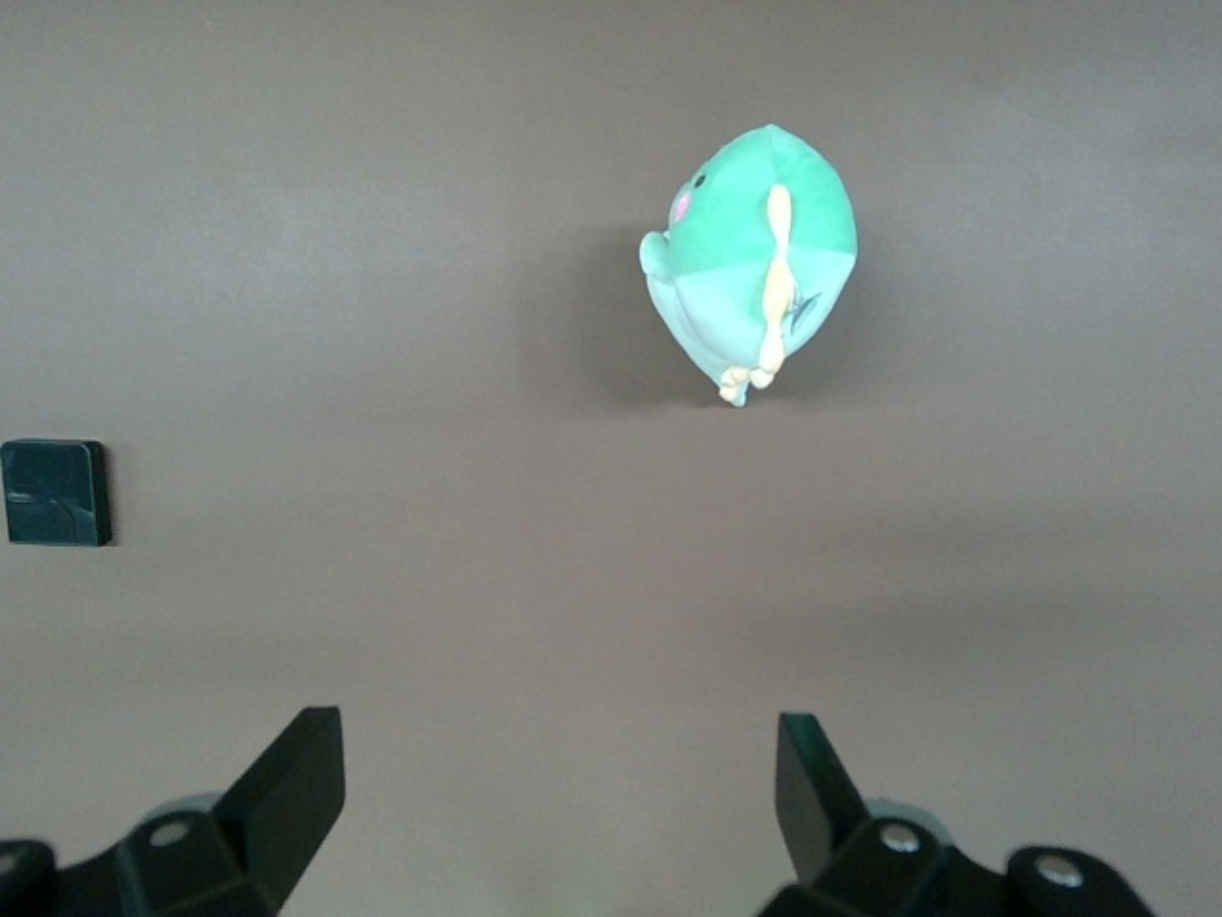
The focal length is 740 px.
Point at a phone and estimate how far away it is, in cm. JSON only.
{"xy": [56, 493], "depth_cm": 58.0}
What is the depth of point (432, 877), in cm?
64.2
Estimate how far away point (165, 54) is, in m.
0.541
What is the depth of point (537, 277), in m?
0.560
